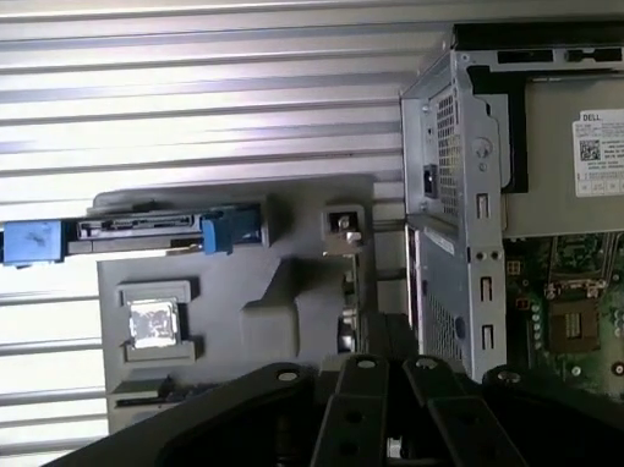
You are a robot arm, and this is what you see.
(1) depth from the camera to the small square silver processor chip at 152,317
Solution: about 36.3 cm
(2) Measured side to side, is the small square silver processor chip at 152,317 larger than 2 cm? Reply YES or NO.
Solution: YES
